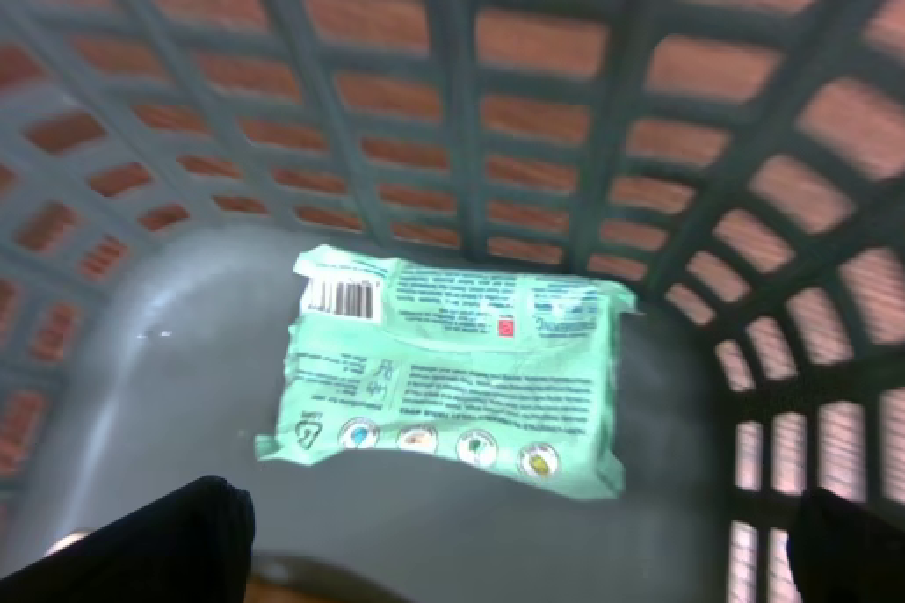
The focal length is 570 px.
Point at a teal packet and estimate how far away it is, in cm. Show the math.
Position in the image: (452, 361)
Edge pixels: (287, 352), (613, 392)
Span in pixels = √((613 - 287)² + (392 - 352)²) = 328 px
Real span ≈ 11.1 cm
Depth = focal length · real span / span in pixels = 570 · 11.1 / 328 = 19.3 cm
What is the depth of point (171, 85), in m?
0.144
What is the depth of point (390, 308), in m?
0.196
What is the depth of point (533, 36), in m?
0.112
